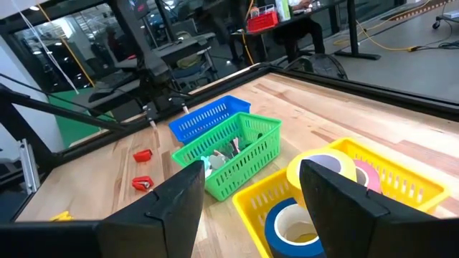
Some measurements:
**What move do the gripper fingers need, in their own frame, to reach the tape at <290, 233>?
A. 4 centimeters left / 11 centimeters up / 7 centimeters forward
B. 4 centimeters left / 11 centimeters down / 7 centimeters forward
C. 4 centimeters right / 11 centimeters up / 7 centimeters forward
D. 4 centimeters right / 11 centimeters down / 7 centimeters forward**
D

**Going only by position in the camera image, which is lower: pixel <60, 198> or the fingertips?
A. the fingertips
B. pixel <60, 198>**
B

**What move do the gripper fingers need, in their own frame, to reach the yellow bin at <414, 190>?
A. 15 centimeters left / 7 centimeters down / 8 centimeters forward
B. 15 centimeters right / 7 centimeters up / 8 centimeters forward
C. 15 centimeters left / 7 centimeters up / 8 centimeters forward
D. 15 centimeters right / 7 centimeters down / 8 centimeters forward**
D

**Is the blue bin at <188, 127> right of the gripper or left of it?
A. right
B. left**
B

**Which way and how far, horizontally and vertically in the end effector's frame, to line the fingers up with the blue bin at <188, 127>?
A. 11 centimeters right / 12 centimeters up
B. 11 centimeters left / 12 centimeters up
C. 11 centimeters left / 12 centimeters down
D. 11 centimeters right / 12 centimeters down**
C

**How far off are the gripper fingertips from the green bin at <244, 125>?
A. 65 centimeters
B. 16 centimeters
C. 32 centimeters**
C

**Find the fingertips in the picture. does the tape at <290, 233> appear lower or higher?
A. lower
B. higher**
A

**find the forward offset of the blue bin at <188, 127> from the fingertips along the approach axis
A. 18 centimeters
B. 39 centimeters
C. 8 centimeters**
B

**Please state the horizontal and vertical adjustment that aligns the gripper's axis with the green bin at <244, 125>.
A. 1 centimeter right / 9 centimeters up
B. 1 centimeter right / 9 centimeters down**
B

